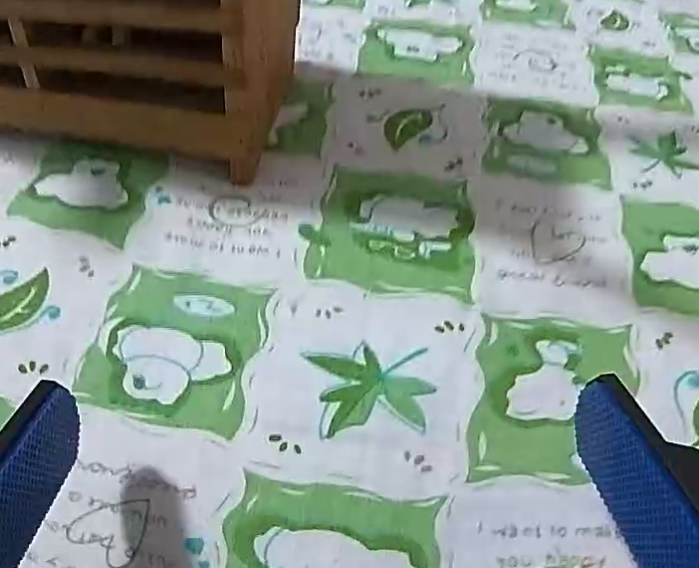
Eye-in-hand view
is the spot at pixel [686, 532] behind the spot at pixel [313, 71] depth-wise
No.

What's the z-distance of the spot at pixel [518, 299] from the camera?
Around 15.7 centimeters.

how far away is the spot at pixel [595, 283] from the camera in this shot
Around 16.1 centimeters.

